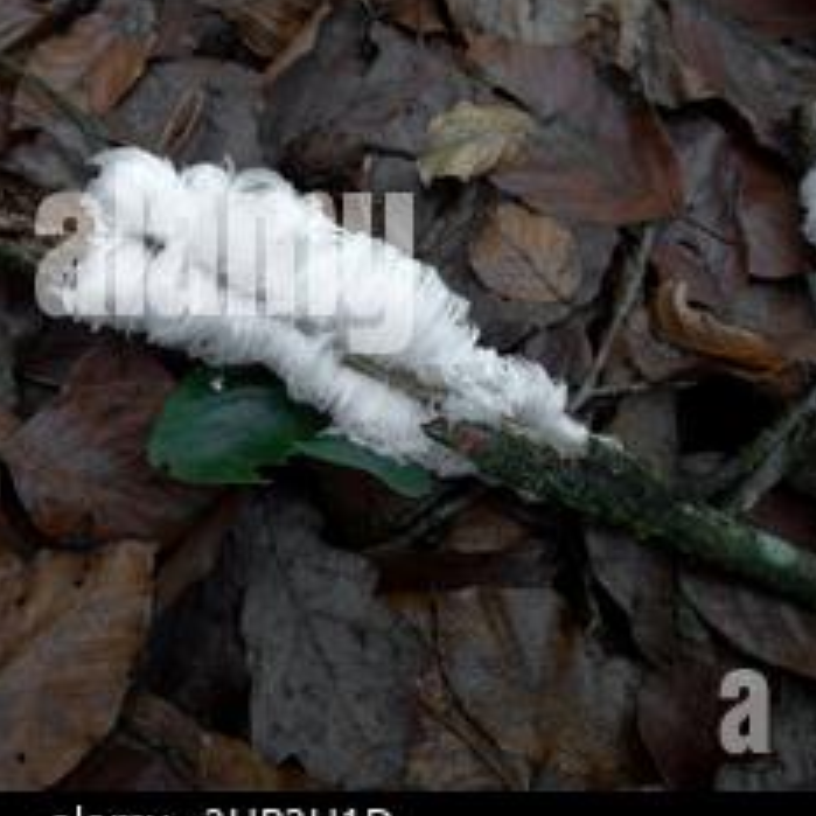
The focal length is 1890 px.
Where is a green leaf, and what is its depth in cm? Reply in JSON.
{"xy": [253, 436], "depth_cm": 43.9}
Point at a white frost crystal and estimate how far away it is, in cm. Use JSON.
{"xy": [292, 309], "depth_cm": 44.3}
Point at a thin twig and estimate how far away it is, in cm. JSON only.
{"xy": [29, 82], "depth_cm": 48.8}
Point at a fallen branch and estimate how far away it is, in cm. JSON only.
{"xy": [674, 523], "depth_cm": 45.0}
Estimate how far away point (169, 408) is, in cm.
44.3
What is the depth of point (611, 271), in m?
0.480
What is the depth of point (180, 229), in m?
0.455
